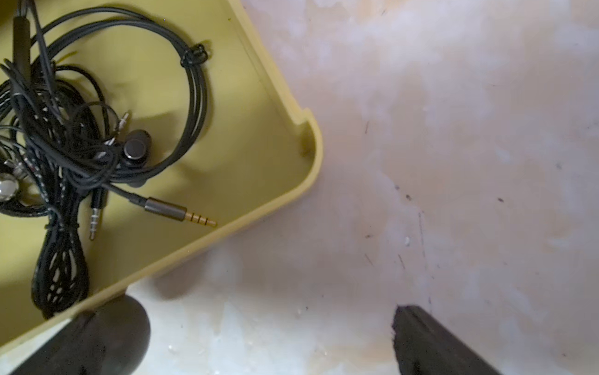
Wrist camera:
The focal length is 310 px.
From the viewpoint of this photo, pixel x=548, y=328 is 14.0 centimeters away.
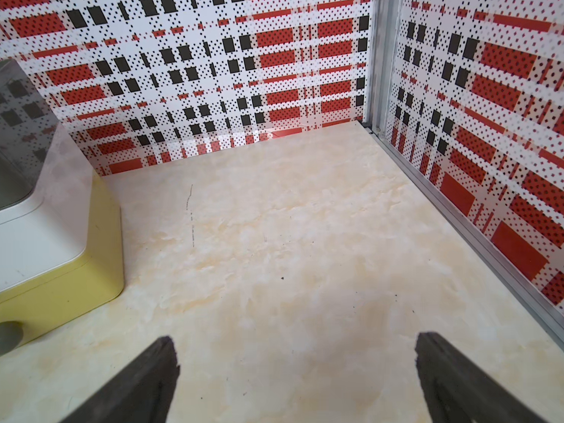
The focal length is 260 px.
From the viewpoint of this photo, pixel x=16, y=95 is 28.3 centimeters away.
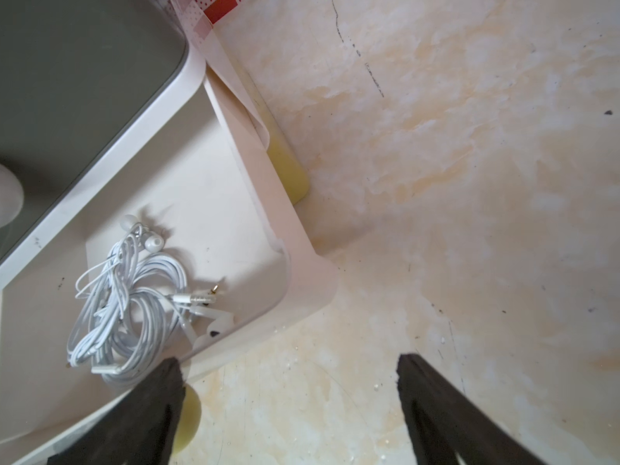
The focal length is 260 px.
From the viewpoint of this photo, pixel x=553, y=120 is 18.7 centimeters away.
